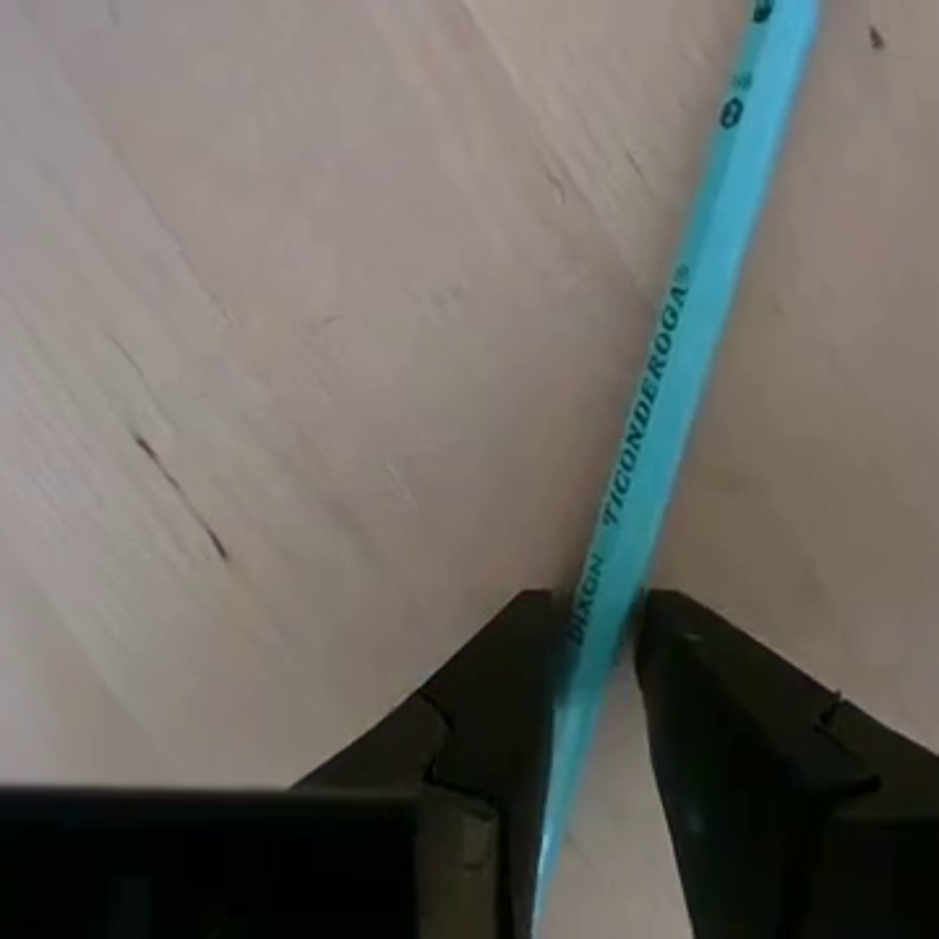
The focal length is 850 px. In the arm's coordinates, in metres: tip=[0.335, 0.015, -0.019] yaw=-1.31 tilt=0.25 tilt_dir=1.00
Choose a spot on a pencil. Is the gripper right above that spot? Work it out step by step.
Pencil: pixel (663, 416)
Spot straight below the gripper: (605, 625)
Offset right in the image ≈ 0.007 m
Offset up in the image ≈ 0.028 m
Image right, in the arm's axes = (cos(yaw), sin(yaw)) = (cos(-1.31), sin(-1.31)) = (0.258, -0.966)
Image up, in the arm's axes = (-sin(yaw), cos(yaw)) = (0.966, 0.258)
Move = offset right × image right + offset up × image up = 0.007 × (0.258, -0.966) + 0.028 × (0.966, 0.258) = (0.029, 0.000) m
New position = tip + move = (0.335, 0.015) + (0.029, 0.000) = (0.364, 0.015) m
Length of the move = √(0.029² + 0.000²) = 0.029 m
Lined up (within 0.02 m)? 0.029 ≥ 0.02, so no
